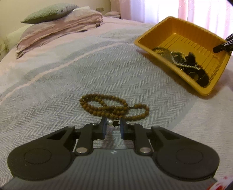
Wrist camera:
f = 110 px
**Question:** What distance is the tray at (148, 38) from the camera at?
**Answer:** 31.7 centimeters.

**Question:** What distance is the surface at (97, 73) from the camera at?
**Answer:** 26.3 centimeters.

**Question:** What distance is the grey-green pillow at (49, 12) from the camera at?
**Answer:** 52.4 centimeters.

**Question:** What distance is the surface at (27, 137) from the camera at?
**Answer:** 13.5 centimeters.

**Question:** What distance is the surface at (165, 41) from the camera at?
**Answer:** 33.4 centimeters.

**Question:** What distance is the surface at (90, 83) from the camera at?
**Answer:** 24.3 centimeters.

